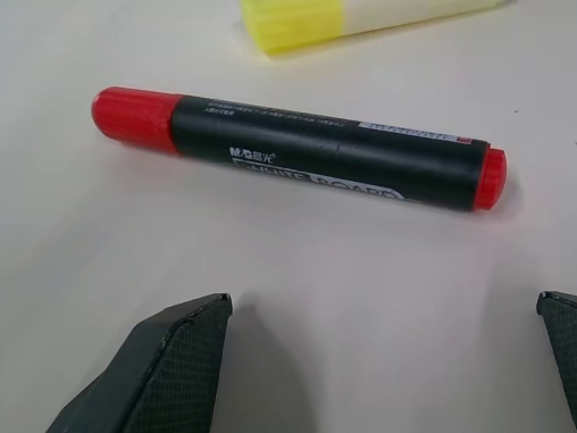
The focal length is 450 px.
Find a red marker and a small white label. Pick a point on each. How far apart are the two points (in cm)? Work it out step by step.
Red marker: at (441, 169), depth: about 10.5 cm
Small white label: at (362, 124), depth: about 11.2 cm
Offset across the image: about 2.2 cm
Depth offset = 11.2 - 10.5 = 0.7 cm
Distance = sqrt(offset across the image^2 + depth offset^2) = sqrt(2.2^2 + 0.7^2) = 2.3 cm
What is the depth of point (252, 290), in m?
0.108
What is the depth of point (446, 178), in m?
0.105
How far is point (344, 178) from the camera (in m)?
0.114
